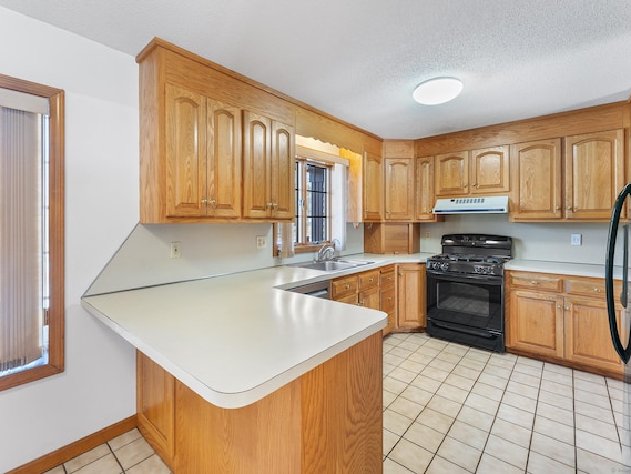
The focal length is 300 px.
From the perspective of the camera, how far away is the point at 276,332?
114 centimetres

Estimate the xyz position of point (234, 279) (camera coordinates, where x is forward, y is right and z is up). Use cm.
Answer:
(224, -60, -31)

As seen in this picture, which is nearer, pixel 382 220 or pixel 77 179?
pixel 77 179

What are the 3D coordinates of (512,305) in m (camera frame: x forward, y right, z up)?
(2.89, 1.89, -0.66)

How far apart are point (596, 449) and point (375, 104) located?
2752 mm

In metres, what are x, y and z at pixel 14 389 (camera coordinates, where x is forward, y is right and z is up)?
(1.51, -1.51, -0.76)

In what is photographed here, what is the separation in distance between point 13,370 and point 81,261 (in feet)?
1.97

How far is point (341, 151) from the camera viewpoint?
3.49m

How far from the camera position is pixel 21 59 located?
1509 millimetres

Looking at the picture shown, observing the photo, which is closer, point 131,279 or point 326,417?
point 326,417

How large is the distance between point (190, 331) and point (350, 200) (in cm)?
268

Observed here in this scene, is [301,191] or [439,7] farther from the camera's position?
[301,191]

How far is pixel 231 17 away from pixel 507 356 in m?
3.49

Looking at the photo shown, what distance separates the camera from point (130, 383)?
189cm

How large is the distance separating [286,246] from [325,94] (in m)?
1.35

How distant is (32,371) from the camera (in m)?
1.55

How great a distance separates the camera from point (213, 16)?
1.52 metres

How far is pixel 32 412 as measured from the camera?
1.55m

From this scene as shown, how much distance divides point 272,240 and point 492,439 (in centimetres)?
212

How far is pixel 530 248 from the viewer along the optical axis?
3.32 metres

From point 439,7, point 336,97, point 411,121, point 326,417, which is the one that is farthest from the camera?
point 411,121

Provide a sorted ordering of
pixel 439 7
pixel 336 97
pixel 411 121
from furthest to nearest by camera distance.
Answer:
pixel 411 121
pixel 336 97
pixel 439 7

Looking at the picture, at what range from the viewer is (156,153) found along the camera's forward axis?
174 centimetres
